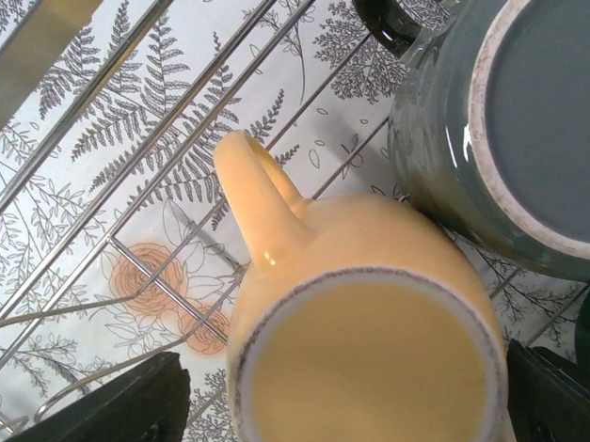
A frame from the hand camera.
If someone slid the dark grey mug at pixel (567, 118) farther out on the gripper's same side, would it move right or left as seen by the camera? right
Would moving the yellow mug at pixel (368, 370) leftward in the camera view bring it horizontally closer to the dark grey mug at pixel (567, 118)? no
